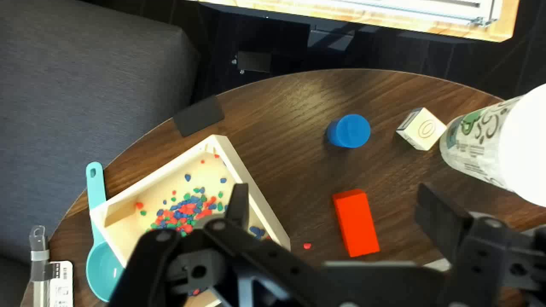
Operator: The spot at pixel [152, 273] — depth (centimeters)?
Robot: around 9.1cm
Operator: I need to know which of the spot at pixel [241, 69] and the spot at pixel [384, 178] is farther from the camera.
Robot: the spot at pixel [241, 69]
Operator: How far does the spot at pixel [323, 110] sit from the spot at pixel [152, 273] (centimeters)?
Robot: around 26.7cm
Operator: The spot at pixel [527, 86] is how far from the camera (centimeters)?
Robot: around 112.4cm
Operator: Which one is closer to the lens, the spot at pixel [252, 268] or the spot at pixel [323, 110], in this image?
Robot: the spot at pixel [252, 268]
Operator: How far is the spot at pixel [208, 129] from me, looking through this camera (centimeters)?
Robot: around 33.8cm
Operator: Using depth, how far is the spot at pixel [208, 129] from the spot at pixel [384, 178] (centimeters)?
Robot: around 19.3cm
